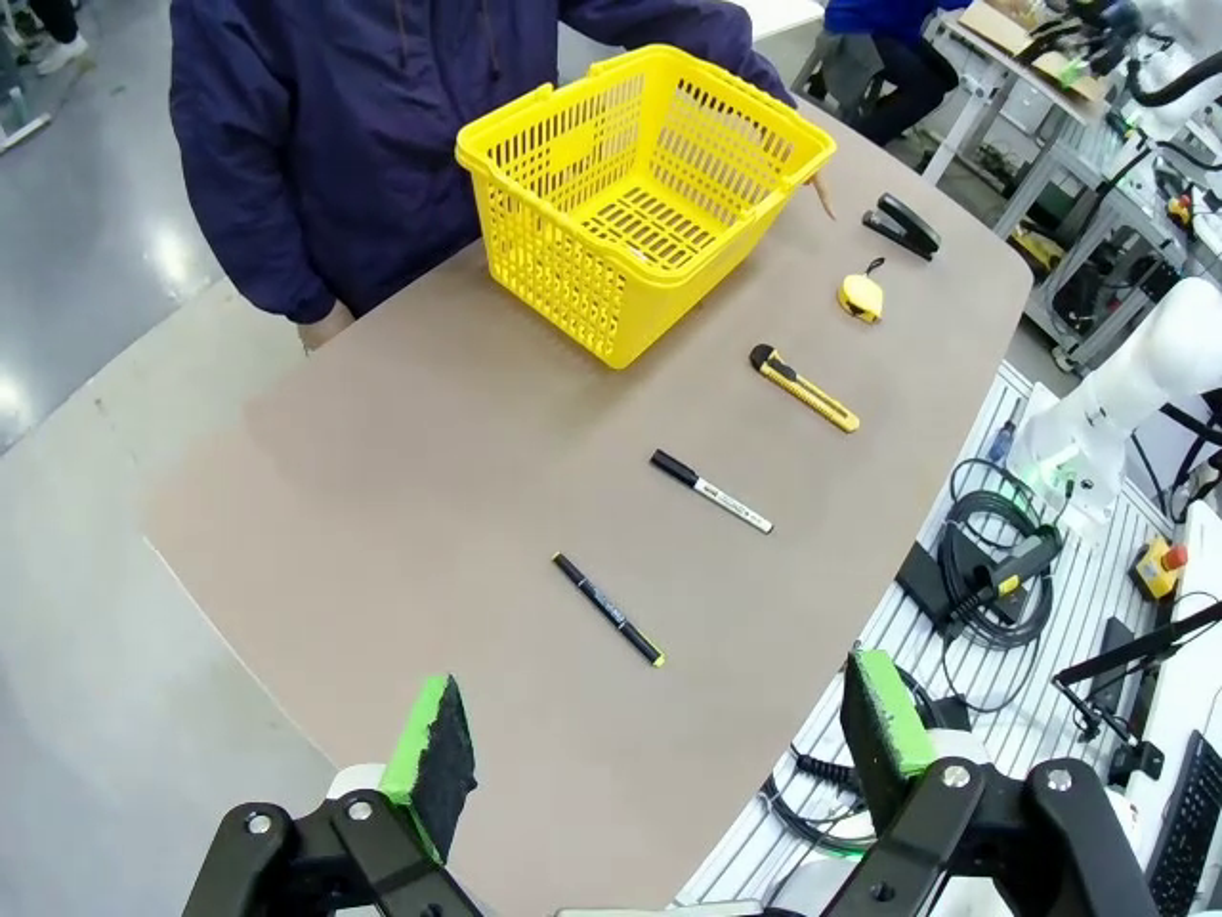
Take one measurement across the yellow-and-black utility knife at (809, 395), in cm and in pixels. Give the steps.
True size ≈ 14.5 cm
Opposite edges: (752, 349), (853, 431)
Size in the image = √((853 − 752)² + (431 − 349)²) = 130 px
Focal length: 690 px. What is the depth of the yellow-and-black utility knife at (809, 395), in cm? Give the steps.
Depth = focal length × true size / size in the image = 690 × 14.5 / 130 = 77.0 cm
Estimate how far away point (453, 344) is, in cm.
69.6
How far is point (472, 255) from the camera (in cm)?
75.8
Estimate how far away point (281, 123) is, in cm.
55.9
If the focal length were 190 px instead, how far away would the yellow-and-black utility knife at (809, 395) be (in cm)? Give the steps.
Depth = focal length × true size / size in the image = 190 × 14.5 / 130 = 21.2 cm
